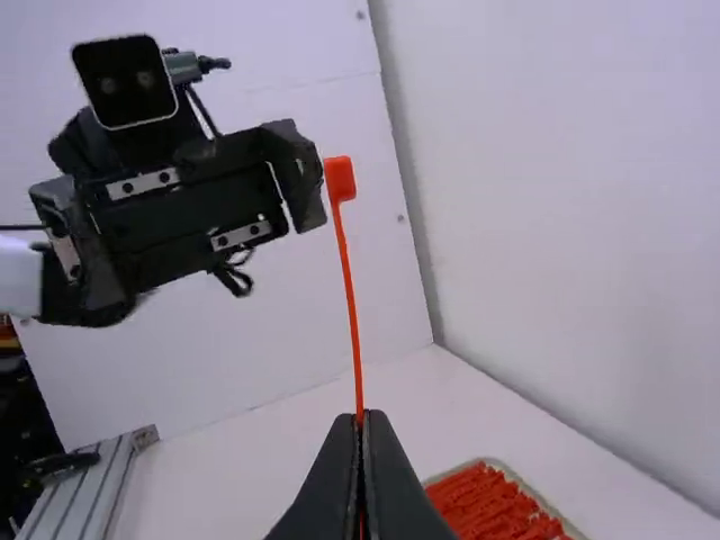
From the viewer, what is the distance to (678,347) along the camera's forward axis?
1.568 ft

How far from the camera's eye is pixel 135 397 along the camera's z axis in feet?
2.753

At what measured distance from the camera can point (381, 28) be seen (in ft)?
2.950

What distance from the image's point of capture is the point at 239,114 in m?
0.820

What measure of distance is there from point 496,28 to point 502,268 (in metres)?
0.364

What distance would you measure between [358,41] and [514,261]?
0.535m

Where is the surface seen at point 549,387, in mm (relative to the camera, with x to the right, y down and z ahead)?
(301, 180, 702)

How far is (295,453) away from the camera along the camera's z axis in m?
0.729

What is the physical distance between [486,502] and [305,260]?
55.2 centimetres

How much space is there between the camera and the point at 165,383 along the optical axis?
0.853m

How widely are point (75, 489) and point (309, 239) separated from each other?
0.582m

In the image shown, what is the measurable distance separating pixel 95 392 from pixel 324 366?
439mm

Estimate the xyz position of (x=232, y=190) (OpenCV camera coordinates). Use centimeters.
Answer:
(-7.6, -5.0, 26.0)

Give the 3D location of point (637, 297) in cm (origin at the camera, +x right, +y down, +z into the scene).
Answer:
(32.4, 2.6, 51.4)

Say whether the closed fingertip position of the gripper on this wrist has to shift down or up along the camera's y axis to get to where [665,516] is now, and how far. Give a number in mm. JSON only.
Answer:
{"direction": "down", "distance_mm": 227}

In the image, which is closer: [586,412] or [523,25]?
[523,25]

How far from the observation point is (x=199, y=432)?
0.866 m

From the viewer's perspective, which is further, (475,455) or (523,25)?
(475,455)

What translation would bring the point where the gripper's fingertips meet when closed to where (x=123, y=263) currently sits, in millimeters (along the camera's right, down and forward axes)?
(-126, -41, 136)

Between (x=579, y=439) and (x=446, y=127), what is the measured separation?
1.801 feet

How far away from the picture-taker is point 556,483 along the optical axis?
55.0 centimetres

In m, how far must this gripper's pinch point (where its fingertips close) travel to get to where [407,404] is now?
0.744

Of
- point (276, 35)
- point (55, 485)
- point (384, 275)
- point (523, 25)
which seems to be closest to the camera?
point (523, 25)

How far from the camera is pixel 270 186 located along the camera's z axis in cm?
27.0

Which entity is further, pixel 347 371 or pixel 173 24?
pixel 347 371

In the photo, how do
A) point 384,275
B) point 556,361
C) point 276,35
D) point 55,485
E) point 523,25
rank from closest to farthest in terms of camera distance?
point 523,25 → point 556,361 → point 55,485 → point 276,35 → point 384,275

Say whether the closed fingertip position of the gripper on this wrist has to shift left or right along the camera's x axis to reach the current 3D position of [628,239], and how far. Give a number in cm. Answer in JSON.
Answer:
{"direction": "right", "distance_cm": 30.8}
